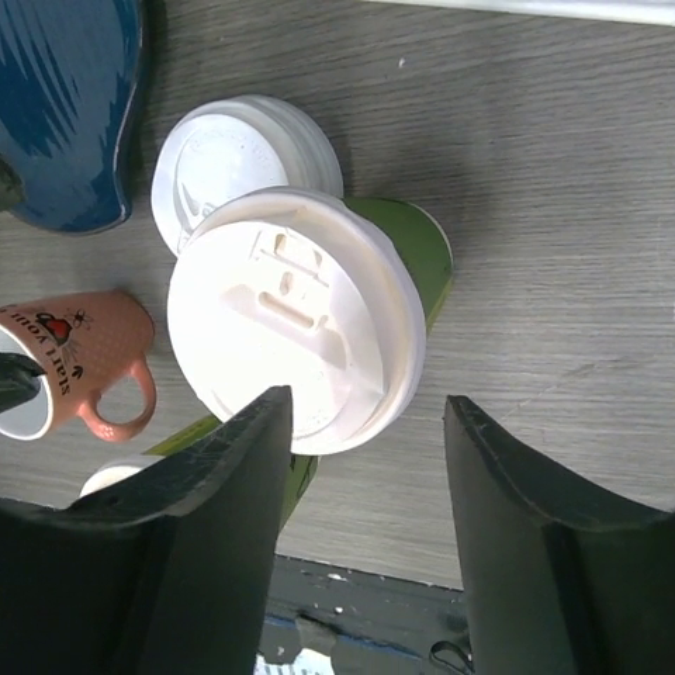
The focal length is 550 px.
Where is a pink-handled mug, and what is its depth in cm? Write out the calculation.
Position in the image: (87, 338)
Edges: (50, 298), (53, 428)
Apparent size = sqrt((53 - 50)^2 + (428 - 298)^2) = 130 px
Real size ≈ 7.0 cm
Distance = focal length * real size / apparent size = 550 * 7.0 / 130 = 29.6 cm
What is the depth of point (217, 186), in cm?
26.1
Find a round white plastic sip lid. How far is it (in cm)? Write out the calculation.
Position in the image: (297, 296)
Edges: (177, 263), (419, 373)
Apparent size = sqrt((419 - 177)^2 + (373 - 263)^2) = 266 px
Real size ≈ 8.3 cm
Distance = focal length * real size / apparent size = 550 * 8.3 / 266 = 17.2 cm
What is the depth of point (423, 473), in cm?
31.0
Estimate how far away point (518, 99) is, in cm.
23.0
